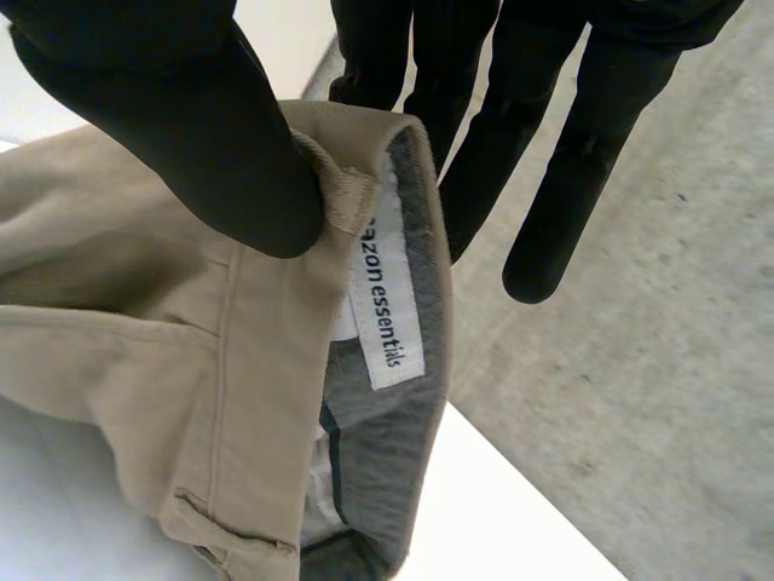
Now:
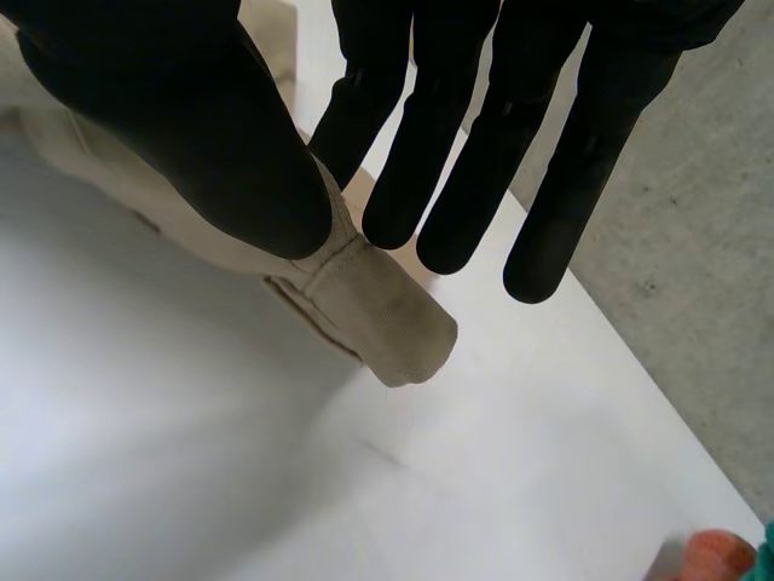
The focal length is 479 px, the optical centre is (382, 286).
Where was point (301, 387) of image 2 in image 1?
out of view
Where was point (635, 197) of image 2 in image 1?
[549, 377]
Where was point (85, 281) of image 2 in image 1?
out of view
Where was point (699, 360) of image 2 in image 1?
[655, 538]
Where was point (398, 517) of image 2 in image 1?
out of view
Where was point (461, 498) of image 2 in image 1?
out of view
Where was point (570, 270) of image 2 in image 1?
[503, 456]
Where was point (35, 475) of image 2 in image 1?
out of view
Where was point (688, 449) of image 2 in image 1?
out of view
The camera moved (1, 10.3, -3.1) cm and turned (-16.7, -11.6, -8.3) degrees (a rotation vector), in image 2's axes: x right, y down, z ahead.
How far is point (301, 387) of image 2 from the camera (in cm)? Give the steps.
In image 1: out of view, so can't triangulate
Estimated depth ≈ 32.0 cm
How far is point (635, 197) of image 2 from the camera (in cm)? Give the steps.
In image 1: (549, 377)
Lens distortion: small
Without the rotation = (549, 377) rotated by (16.7, 11.6, 8.3) degrees = (657, 270)
Disparity in y = 270 - 197 = 73 px
Pixels from centre = 270 - 286 = -16 px
Depth = (focal length * move down - pixels from centre * move ahead) / disparity = (479 * 10.3 - (-16) * (-3.1)) / 73 = (4933.7 - 49.6) / 73 = 4884.1 / 73 = 66.9 cm
